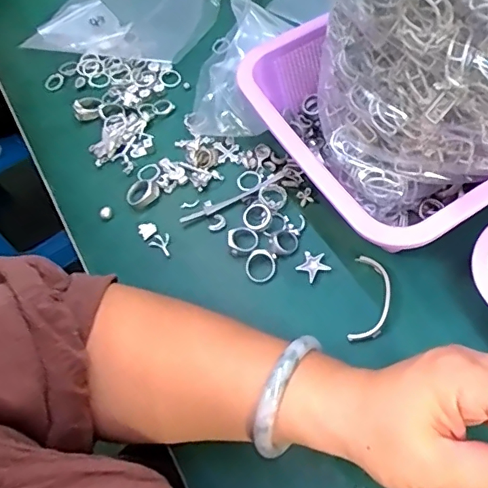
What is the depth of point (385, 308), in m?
0.359
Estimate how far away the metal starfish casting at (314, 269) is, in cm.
38.4
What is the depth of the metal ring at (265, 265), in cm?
38.4
